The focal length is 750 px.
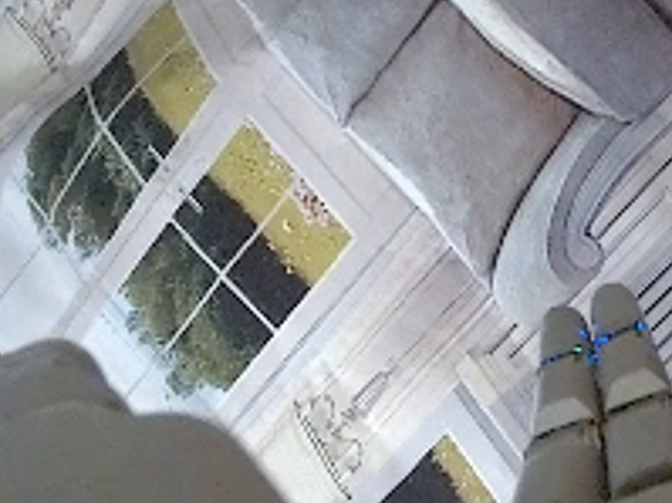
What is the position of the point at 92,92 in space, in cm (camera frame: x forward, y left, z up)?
(90.9, 24.1, 15.3)

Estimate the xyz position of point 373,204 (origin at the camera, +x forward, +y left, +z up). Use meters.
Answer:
(0.735, -0.041, 0.041)

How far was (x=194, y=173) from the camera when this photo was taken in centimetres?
81.8

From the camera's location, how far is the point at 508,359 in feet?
2.15

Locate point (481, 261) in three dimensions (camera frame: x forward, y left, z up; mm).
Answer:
(673, -134, -9)

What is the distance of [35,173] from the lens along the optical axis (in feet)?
3.10

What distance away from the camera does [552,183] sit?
0.64 meters

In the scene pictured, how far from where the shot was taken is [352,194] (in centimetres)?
74.3

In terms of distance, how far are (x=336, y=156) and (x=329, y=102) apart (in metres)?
0.05

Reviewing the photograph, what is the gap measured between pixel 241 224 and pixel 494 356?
28.7 centimetres

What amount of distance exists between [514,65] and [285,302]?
0.31m

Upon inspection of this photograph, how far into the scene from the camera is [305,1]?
0.75 metres

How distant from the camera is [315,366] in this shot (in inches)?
30.71

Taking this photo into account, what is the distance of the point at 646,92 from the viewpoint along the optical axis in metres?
0.59

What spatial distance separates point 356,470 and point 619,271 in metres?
0.31

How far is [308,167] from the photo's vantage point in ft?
2.50
